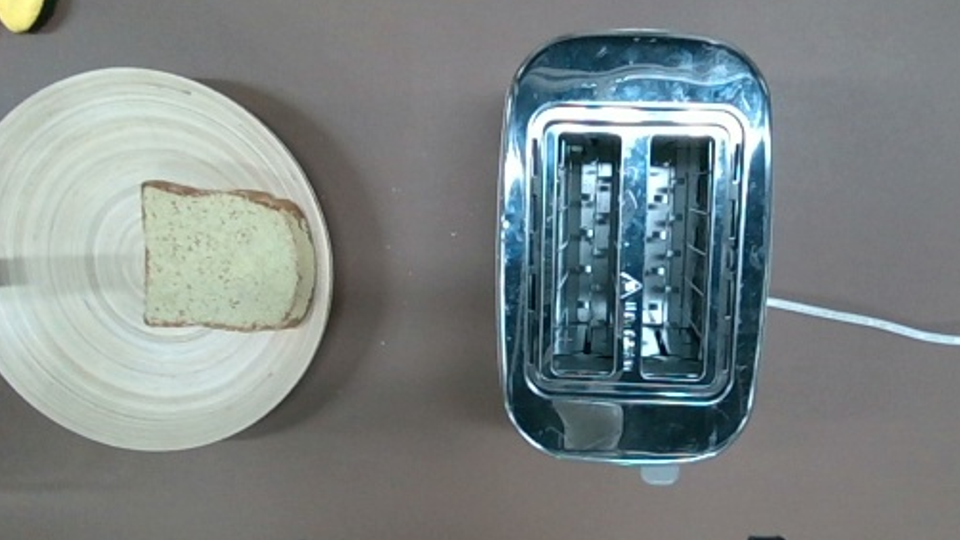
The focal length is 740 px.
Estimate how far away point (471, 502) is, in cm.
63.3
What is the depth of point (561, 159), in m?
0.430
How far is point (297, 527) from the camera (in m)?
0.644
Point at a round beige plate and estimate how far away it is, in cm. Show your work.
Position in the image: (58, 173)
Edge pixels: (147, 71), (147, 449)
Span in the image = 449 − 71 = 378 px
True span ≈ 30.2 cm
Depth = focal length × true span ÷ span in the image = 740 × 30.2 ÷ 378 = 59.1 cm
